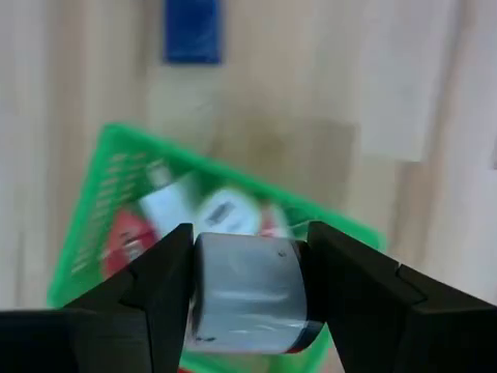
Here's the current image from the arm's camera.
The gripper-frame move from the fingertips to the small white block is 0.006 meters to the left, 0.000 meters down and 0.024 meters back.
